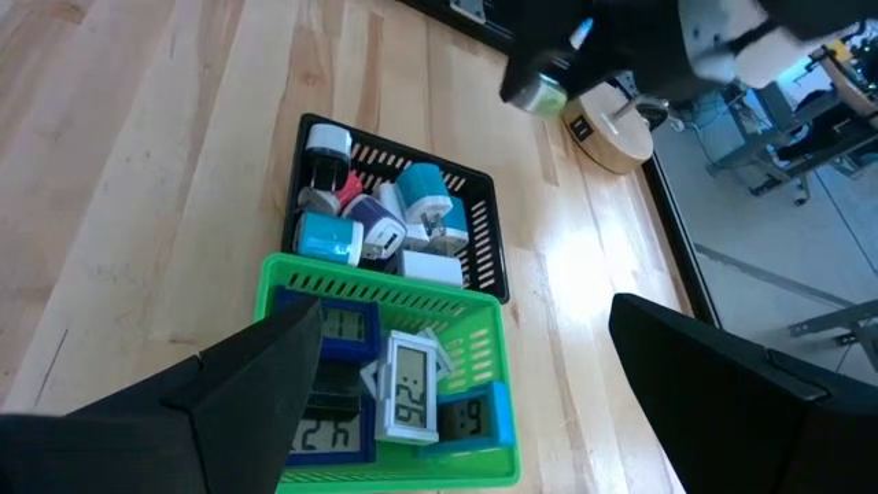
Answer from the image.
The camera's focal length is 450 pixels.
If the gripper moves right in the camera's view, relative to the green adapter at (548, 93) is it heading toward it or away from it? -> Toward it
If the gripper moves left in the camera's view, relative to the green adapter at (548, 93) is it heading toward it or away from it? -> Away from it
